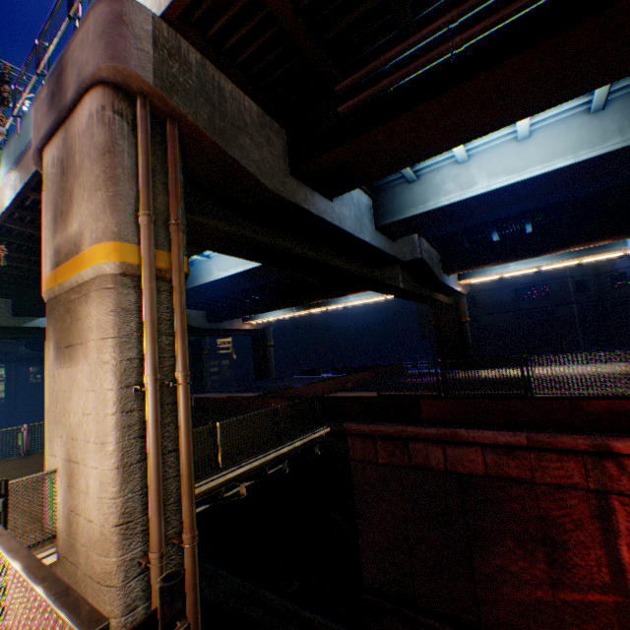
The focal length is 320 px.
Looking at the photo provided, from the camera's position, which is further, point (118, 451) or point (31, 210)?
point (31, 210)

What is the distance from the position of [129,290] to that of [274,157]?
16.0 ft

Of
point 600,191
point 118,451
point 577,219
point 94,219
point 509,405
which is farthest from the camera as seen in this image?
point 577,219

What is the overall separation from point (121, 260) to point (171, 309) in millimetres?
1148

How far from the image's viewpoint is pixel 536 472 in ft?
29.5

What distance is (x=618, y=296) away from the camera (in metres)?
33.1

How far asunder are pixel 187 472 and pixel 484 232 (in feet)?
67.5

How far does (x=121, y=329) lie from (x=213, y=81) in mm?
5377

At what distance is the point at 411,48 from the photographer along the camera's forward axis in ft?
20.5

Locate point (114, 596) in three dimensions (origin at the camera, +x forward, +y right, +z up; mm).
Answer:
(4488, -2854, -4004)

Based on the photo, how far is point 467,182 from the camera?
10.9 m

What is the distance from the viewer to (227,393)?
2856 centimetres

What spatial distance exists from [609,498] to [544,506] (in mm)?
1508

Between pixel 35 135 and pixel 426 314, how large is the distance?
42147 millimetres

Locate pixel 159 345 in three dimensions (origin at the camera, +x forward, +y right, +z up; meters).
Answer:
(5.45, -2.68, -0.52)

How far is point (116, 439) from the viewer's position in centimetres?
475

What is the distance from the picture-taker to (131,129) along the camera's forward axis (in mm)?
5465

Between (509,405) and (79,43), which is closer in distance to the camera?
(79,43)

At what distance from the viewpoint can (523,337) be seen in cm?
3666

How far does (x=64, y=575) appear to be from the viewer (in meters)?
5.33

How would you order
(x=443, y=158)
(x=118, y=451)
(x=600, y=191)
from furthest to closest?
(x=600, y=191), (x=443, y=158), (x=118, y=451)

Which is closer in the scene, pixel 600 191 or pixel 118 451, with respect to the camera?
pixel 118 451

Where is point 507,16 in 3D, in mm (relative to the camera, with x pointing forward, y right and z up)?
(5289, 3231, 5016)
